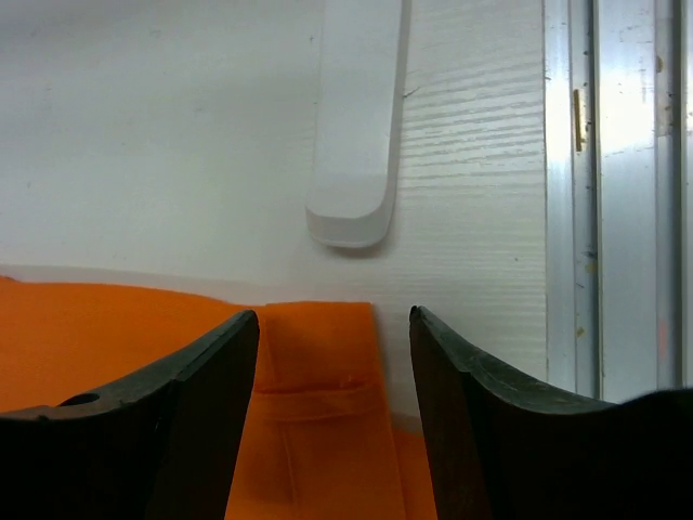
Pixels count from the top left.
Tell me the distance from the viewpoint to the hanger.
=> not visible
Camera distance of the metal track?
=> 0.157 m
